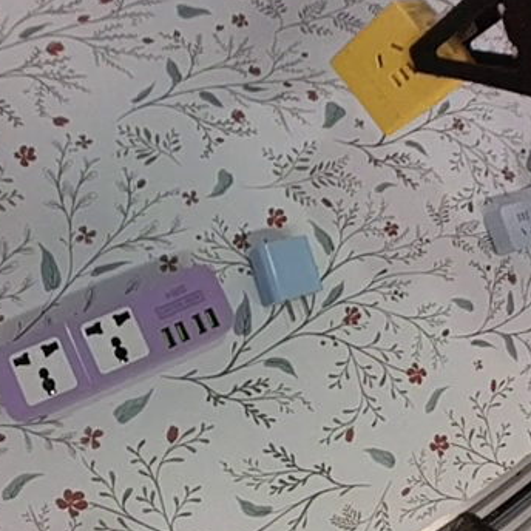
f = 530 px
### Panning which way, right or left, would be a mistake if you want the purple power strip centred in the shot?
Right.

### Sliding the purple power strip straight sideways out of the frame, which way is the longer trip, right or left?
Right.

